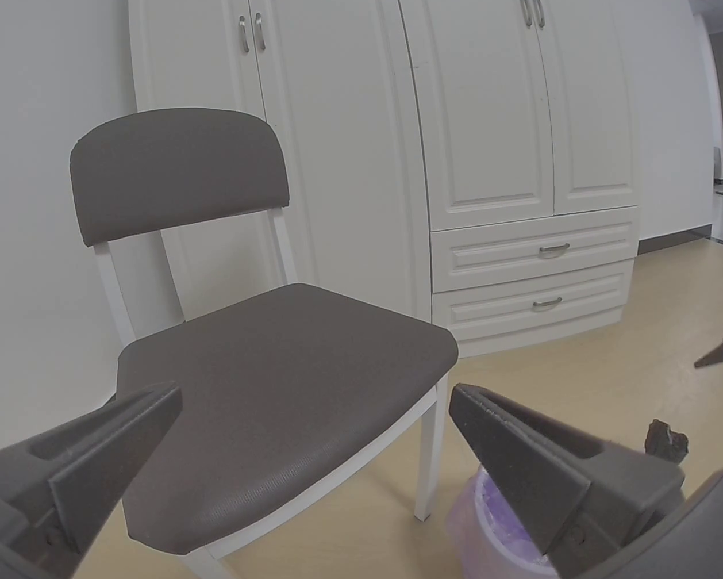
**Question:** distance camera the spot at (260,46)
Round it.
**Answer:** Approximately 0.58 m.

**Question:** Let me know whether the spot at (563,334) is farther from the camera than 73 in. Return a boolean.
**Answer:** False

